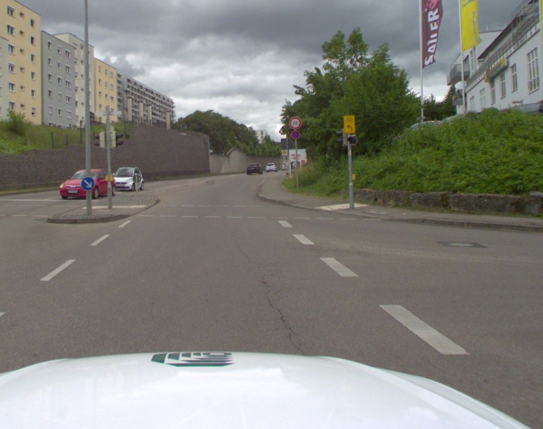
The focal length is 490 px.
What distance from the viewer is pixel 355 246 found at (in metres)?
10.0

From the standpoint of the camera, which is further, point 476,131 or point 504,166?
point 476,131

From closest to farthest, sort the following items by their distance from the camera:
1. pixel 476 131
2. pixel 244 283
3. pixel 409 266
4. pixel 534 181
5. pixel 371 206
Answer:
pixel 244 283, pixel 409 266, pixel 534 181, pixel 371 206, pixel 476 131

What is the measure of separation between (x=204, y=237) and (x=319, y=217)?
5.35m

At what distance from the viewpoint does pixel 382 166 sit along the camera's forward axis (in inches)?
796

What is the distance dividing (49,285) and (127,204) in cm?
1255

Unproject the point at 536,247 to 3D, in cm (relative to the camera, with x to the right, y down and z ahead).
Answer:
(490, 55, 1056)

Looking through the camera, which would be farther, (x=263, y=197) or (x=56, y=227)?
(x=263, y=197)

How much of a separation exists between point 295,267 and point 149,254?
2604 millimetres

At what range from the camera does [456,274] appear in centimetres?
765

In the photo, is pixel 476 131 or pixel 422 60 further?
pixel 422 60

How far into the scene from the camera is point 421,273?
7.71m

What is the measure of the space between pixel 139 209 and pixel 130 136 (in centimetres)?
3758

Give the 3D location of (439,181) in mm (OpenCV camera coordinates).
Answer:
(5567, -1189, 18233)

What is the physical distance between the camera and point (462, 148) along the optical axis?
61.4 ft

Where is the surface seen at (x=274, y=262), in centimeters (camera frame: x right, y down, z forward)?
(-3, 74, 812)

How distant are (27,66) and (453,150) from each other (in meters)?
64.1

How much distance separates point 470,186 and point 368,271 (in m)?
10.8

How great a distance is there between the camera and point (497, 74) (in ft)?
162

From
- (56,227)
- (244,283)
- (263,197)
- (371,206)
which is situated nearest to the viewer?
(244,283)

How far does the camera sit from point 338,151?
2616 cm

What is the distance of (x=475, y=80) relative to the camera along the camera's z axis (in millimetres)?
58231

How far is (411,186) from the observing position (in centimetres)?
1879
